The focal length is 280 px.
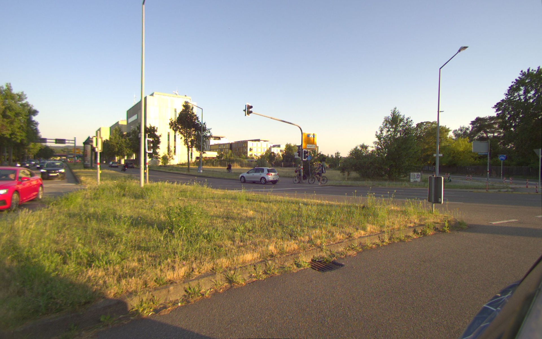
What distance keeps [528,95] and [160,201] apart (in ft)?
214

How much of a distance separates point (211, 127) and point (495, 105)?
57.2m

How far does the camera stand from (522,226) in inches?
286

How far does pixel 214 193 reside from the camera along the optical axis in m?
11.5

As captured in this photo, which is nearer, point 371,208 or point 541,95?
point 371,208

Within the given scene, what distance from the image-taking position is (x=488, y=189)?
19876 millimetres

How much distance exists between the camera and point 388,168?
31.6m

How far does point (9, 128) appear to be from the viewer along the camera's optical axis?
44.7 m

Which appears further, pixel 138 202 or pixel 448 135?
pixel 448 135

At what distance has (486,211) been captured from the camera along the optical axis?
31.8ft

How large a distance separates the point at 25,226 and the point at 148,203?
144 inches

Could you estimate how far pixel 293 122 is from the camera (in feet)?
83.8

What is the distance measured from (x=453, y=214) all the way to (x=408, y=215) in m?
1.98

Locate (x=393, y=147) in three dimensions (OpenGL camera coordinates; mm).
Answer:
(13436, 1869, -29784)

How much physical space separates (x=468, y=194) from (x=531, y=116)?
161 feet

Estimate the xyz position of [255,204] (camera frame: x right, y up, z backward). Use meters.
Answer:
(-0.36, -1.15, -8.68)

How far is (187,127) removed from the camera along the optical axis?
143 ft

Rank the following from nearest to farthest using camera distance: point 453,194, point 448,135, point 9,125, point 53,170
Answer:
point 453,194 → point 53,170 → point 9,125 → point 448,135

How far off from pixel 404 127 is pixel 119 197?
1149 inches

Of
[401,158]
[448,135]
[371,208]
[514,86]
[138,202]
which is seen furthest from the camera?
[448,135]

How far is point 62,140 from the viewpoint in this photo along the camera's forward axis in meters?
72.3

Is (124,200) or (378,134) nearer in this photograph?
(124,200)

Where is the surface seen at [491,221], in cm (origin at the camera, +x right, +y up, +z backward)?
(633, -149, -790)
